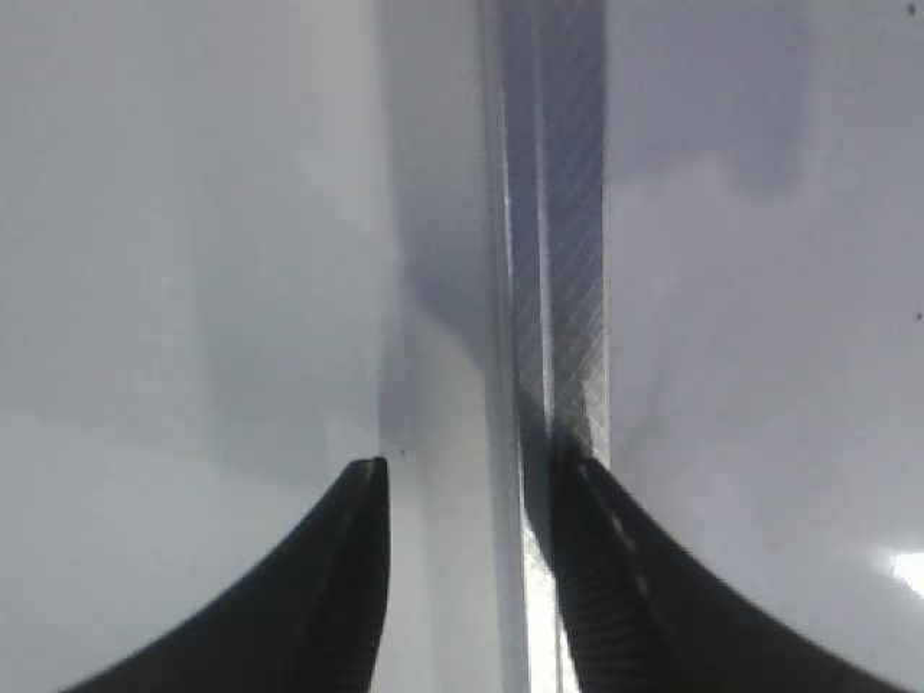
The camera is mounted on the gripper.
Should the hand be moved left or right to match up with the frame rail at (556, 289)?
Compared with the jaws, the frame rail at (556, 289) is off to the right.
How far is the frame rail at (556, 289) in front of your fingers, counting only the direction they point, in mm?
To be level with the frame rail at (556, 289), the gripper must still advance 11 millimetres.
Please tell me if, in the camera image, the end effector must shift up or down to be aimed at the frame rail at (556, 289).
In the camera picture, the jaws need to travel toward the frame rail at (556, 289) by going up.
